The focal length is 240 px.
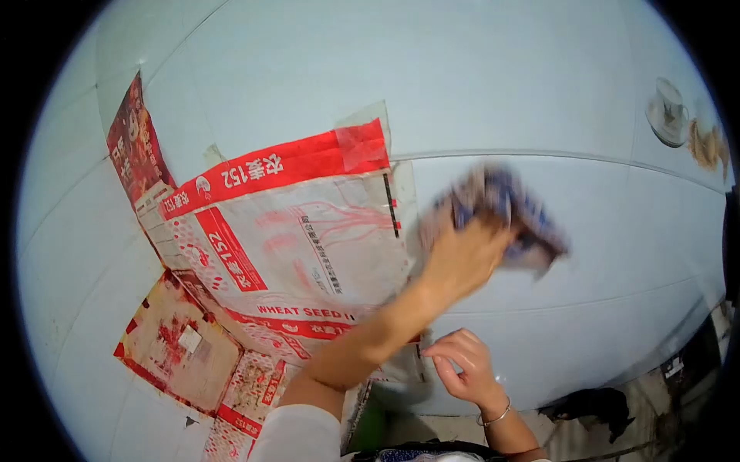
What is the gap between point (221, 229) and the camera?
39.1 centimetres

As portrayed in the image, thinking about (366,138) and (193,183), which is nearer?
(366,138)

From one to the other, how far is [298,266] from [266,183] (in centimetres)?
16.0

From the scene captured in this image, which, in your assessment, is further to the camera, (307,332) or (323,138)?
(307,332)

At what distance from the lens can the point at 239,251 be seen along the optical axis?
0.426 meters

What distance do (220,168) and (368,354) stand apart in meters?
0.354

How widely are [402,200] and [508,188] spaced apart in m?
0.130

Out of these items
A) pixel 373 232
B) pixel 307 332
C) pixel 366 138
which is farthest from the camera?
pixel 307 332

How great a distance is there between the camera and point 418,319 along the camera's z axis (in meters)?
0.285

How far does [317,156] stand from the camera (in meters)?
0.264

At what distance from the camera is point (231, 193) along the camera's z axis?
1.076ft

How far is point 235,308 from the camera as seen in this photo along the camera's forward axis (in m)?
0.576

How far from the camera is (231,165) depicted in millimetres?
297

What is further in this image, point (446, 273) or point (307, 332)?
point (307, 332)

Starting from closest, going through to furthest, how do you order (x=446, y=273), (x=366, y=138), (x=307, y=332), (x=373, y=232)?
1. (x=366, y=138)
2. (x=446, y=273)
3. (x=373, y=232)
4. (x=307, y=332)

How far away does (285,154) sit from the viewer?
27.3 centimetres

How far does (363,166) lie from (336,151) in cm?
3.6

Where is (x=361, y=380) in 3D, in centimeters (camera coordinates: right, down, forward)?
(-2.4, 18.1, 28.2)

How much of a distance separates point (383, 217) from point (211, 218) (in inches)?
13.37

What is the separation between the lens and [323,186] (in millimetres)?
291

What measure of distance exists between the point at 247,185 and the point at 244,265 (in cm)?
21.3

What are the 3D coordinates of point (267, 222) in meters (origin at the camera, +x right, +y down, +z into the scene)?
(-0.180, -0.037, 0.349)

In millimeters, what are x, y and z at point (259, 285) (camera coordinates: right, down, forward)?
(-272, 91, 486)
